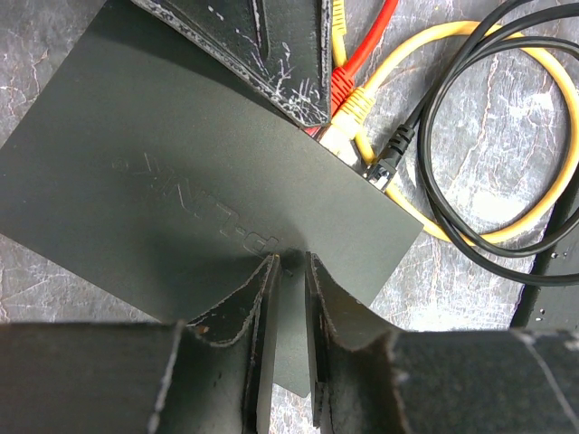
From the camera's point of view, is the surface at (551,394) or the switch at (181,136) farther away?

It's the switch at (181,136).

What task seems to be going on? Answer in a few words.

Plugging or unplugging network cables

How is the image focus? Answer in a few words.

Mostly sharp and clear

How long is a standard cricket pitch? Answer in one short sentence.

A standard cricket pitch is 22 yards long, or about 20 metres.

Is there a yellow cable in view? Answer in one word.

Yes

